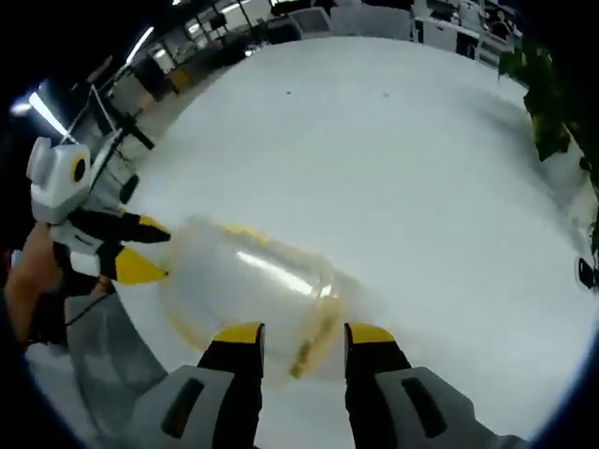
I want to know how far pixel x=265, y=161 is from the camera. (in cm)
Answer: Looks like 29.2 cm.
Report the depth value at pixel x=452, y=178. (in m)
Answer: Approximately 0.197 m.
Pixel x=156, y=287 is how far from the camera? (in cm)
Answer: Roughly 26.4 cm.
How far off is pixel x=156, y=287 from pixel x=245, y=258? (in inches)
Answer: Close to 7.7 in.
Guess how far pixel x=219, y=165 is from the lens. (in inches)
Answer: Maybe 12.8 in.
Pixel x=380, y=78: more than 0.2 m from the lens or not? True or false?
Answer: true
